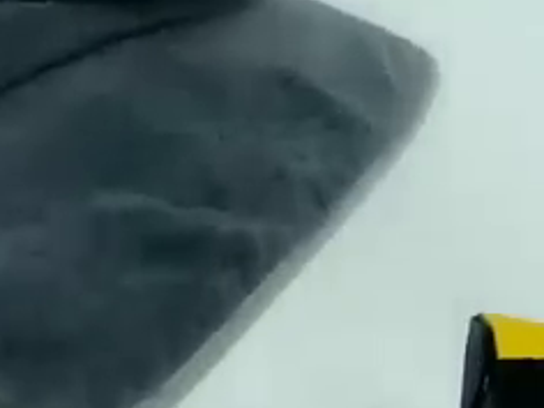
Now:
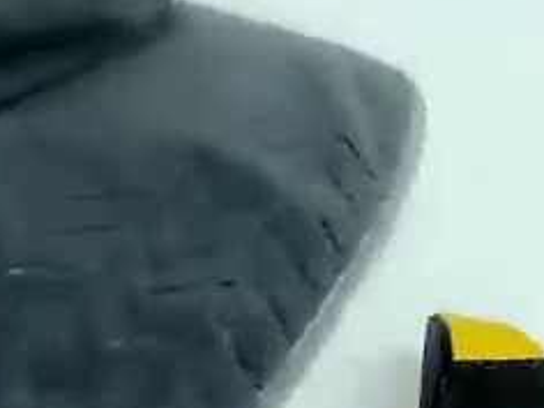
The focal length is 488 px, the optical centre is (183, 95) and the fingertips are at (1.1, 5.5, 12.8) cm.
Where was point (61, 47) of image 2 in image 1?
out of view
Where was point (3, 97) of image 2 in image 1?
[135, 27]
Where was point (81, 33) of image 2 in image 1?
out of view
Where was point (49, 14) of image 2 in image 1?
out of view
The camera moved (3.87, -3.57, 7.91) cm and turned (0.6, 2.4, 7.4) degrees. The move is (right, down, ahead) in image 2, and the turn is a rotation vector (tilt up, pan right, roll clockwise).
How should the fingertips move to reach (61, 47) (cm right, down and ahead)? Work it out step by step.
Match in image 1: out of view, so can't triangulate
Depth ~ 23.7 cm
Right of the camera ~ -6.1 cm
Down from the camera ~ -2.4 cm
From the fingertips = (right, down, depth) - fingertips = (-6.1, -2.4, 23.7) - (1.1, 5.5, 12.8) = (-7.2, -7.9, 10.9) cm
Between the fingers? no
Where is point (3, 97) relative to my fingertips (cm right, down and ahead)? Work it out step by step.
Match in image 1: (135, 27)
Lens distortion: too large to triangulate
Depth ~ 22.1 cm
Right of the camera ~ -8.6 cm
Down from the camera ~ 0.1 cm
From the fingertips = (right, down, depth) - fingertips = (-8.6, 0.1, 22.1) - (1.1, 5.5, 12.8) = (-9.7, -5.4, 9.3) cm
Between the fingers? no
